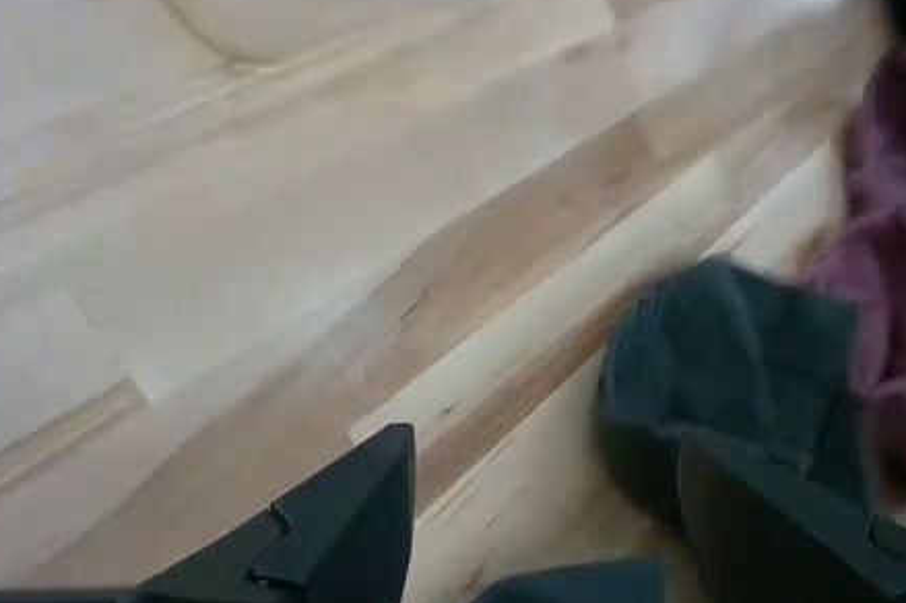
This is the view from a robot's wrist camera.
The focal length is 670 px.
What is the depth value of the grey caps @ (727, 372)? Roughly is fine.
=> Maybe 344 mm.
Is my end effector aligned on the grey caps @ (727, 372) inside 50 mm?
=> no
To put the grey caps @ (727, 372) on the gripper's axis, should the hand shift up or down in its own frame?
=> It's down.
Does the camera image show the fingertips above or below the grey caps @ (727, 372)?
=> In the camera image, the fingertips are below the grey caps @ (727, 372).
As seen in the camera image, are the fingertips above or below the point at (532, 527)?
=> The fingertips appear above the point at (532, 527) in the camera image.
